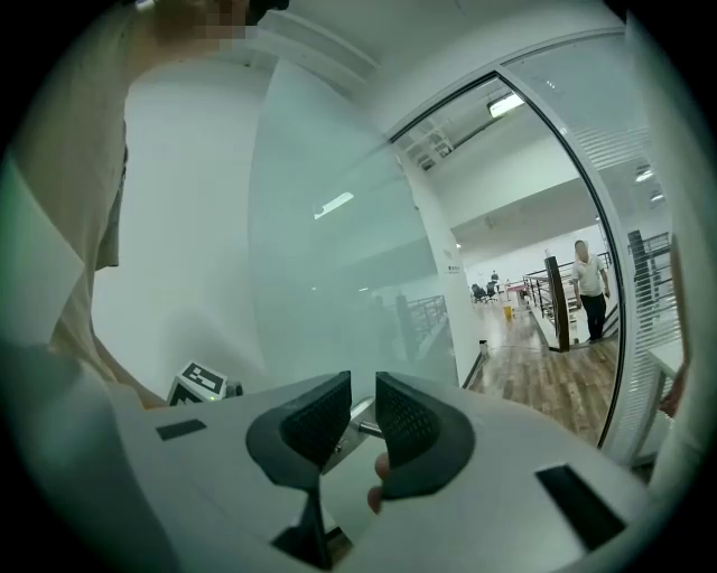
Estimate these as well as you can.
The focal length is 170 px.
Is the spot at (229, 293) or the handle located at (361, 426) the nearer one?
The spot at (229, 293) is closer.
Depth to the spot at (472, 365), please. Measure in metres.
The depth is 1.840 metres.
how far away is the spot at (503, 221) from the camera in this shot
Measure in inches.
Maybe 103.4 inches.
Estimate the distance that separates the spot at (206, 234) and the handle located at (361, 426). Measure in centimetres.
The distance is about 39.0 centimetres.
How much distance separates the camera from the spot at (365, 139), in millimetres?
Roughly 649 millimetres from the viewpoint.
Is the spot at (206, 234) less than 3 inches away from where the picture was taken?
no
